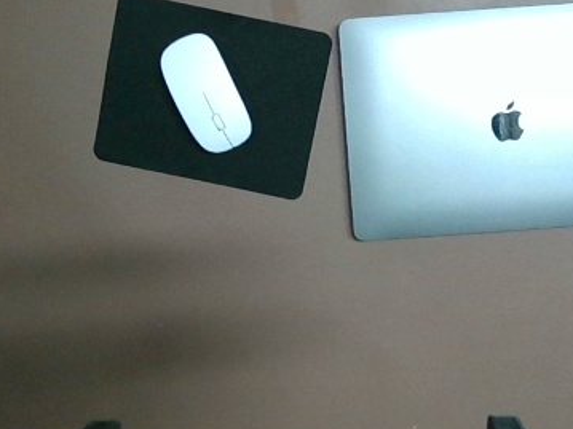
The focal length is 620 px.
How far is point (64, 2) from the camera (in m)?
0.58
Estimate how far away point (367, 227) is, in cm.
59.9
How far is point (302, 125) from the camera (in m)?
0.59
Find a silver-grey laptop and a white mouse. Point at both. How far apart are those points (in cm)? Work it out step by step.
Silver-grey laptop: at (506, 118), depth: about 58.4 cm
White mouse: at (198, 78), depth: about 56.7 cm
Gap in the image plane: about 28.9 cm
Depth gap = 58.4 - 56.7 = 1.7 cm
Total distance = sqrt(gap in the image plane^2 + depth gap^2) = sqrt(28.9^2 + 1.7^2) = 28.9 cm
